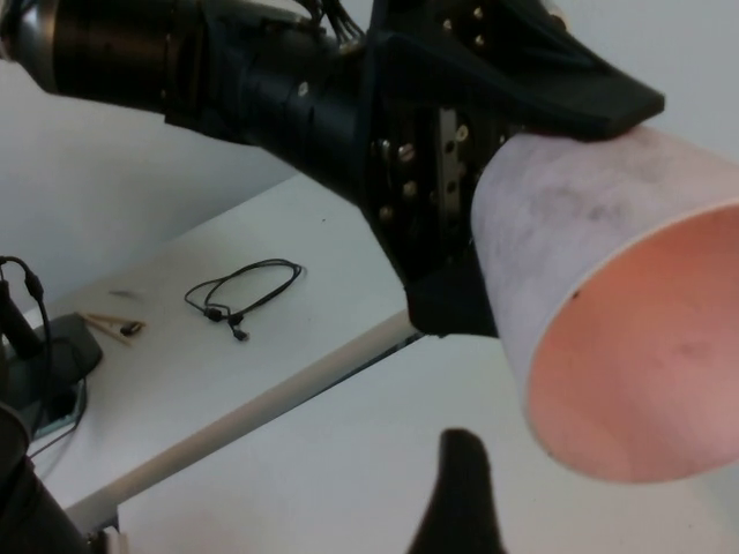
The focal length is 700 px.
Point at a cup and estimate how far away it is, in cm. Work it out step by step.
Pixel: (554, 219)
Endpoints: (605, 142), (605, 479)
Span in the image = 479 - 142 = 337 px
Real span ≈ 7.9 cm
Distance = focal length · real span / span in the image = 700 · 7.9 / 337 = 16.4 cm
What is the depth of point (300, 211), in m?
1.01
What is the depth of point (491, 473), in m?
0.47
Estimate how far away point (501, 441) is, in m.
0.50
